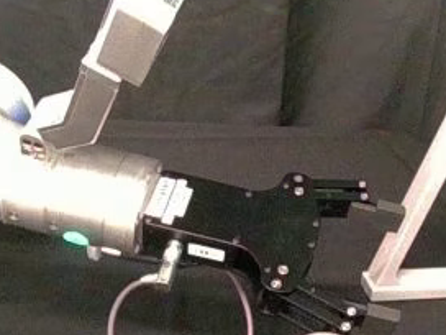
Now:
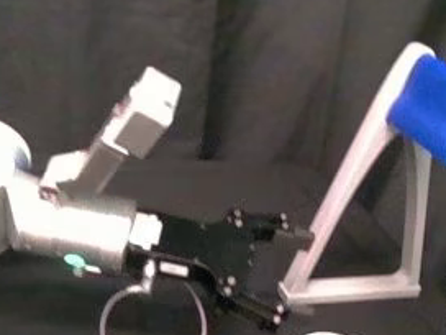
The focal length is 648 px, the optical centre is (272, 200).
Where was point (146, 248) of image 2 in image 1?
[168, 223]
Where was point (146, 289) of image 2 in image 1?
[164, 279]
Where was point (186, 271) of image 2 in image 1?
[222, 256]
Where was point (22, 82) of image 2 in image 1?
[73, 39]
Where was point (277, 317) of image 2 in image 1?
[347, 322]
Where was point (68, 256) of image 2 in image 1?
[67, 234]
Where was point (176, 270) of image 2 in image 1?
[209, 253]
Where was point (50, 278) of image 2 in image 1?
[70, 263]
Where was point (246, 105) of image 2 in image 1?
[332, 61]
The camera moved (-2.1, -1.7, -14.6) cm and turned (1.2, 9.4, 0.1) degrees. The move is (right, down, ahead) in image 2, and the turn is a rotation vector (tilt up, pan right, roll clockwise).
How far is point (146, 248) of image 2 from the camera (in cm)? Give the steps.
Same point in image 1: (168, 223)
Lens distortion: small
With the camera's turn undone = (168, 223) rotated by (-1.2, -9.4, -0.1) degrees = (55, 238)
Disparity in x = 55 - 146 = -91 px
Pixels from centre = 55 - 272 = -217 px
Depth = (focal length * move right - pixels from centre * move ahead) / disparity = (648 * (-2.1) - (-217) * (-14.6)) / (-91) = (-1360.8 - 3168.2) / (-91) = -4529 / (-91) = 49.8 cm
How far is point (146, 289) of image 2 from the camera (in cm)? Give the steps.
Same point in image 1: (164, 279)
Lens distortion: small
With the camera's turn undone = (164, 279) rotated by (-1.2, -9.4, -0.1) degrees = (50, 297)
Disparity in x = 50 - 146 = -96 px
Pixels from centre = 50 - 272 = -222 px
Depth = (focal length * move right - pixels from centre * move ahead) / disparity = (648 * (-2.1) - (-222) * (-14.6)) / (-96) = (-1360.8 - 3241.2) / (-96) = -4602 / (-96) = 47.9 cm
